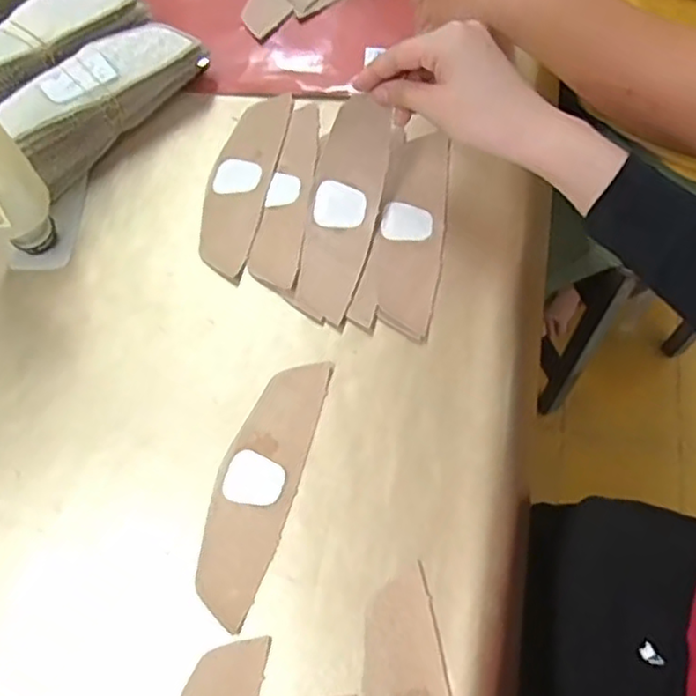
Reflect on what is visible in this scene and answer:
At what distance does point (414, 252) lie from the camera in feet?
1.651

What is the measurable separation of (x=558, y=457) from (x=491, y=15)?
845 mm

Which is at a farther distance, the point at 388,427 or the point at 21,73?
the point at 21,73

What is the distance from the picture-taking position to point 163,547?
1.407ft

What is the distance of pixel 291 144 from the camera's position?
548 mm

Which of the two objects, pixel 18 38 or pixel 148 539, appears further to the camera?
pixel 18 38

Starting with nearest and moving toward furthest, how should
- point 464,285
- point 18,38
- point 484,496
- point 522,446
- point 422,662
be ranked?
point 422,662 → point 484,496 → point 464,285 → point 18,38 → point 522,446

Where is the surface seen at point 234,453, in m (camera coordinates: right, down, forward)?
(-0.076, 0.071, 0.451)

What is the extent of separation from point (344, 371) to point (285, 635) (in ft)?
0.574

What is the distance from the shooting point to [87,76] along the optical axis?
52.4 centimetres

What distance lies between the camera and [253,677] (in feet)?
1.303

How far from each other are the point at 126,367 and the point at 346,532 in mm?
199

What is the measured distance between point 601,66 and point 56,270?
0.423m

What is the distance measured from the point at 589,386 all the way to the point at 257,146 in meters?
0.819

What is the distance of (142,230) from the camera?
1.739 ft

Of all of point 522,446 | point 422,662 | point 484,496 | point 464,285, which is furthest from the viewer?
point 522,446

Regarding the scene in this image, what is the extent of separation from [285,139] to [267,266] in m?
0.122

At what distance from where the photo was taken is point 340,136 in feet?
1.635

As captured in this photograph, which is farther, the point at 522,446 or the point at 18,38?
the point at 522,446

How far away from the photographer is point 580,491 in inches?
44.93

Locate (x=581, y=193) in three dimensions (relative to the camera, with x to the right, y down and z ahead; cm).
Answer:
(15.0, -9.9, 43.0)

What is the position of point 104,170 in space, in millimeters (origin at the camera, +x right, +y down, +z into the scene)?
(-203, -148, 557)

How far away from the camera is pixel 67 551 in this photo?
1.399 ft
